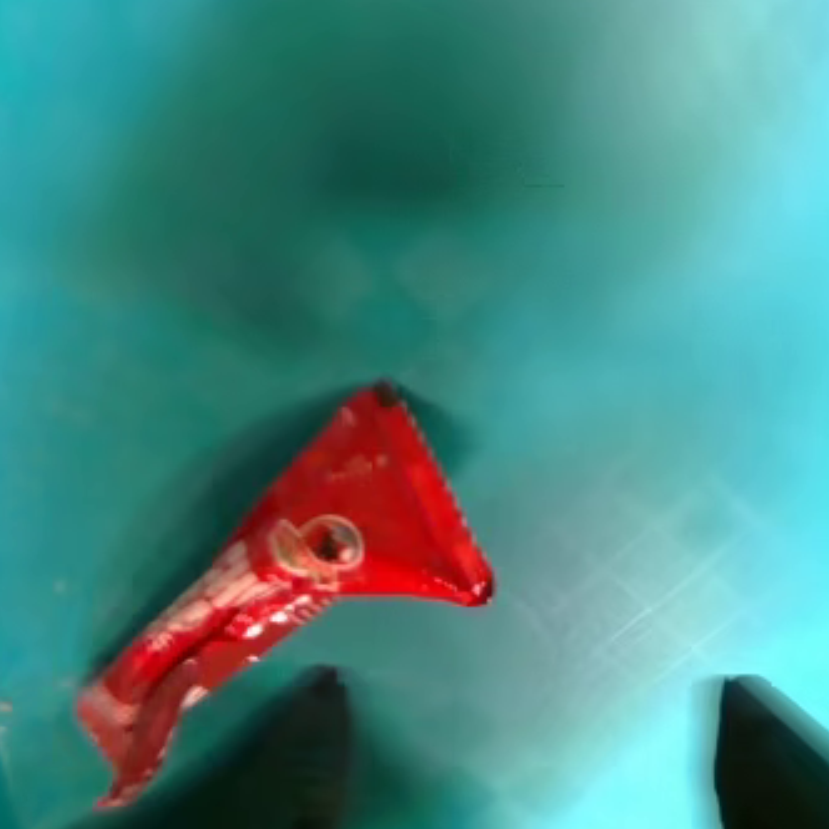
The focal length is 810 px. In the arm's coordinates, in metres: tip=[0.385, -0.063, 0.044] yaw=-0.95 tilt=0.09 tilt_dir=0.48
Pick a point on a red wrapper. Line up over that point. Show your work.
Red wrapper: pixel (350, 530)
Where the gripper would land: (526, 515)
Offset right in the picture ≈ -0.026 m
Offset up in the picture ≈ 0.006 m
Picture right, in the arm's axes = (cos(yaw), sin(yaw)) = (cos(-0.95), sin(-0.95)) = (0.582, -0.813)
Picture up, in the arm's axes = (-sin(yaw), cos(yaw)) = (0.813, 0.582)
Move = offset right × picture right + offset up × picture up = -0.026 × (0.582, -0.813) + 0.006 × (0.813, 0.582) = (-0.010, 0.025) m
New position = tip + move = (0.385, -0.063) + (-0.010, 0.025) = (0.375, -0.038) m
Length of the move = √((-0.010)² + 0.025²) = 0.027 m
Lined up before the move (within 0.02 m)? 0.027 ≥ 0.02, so no
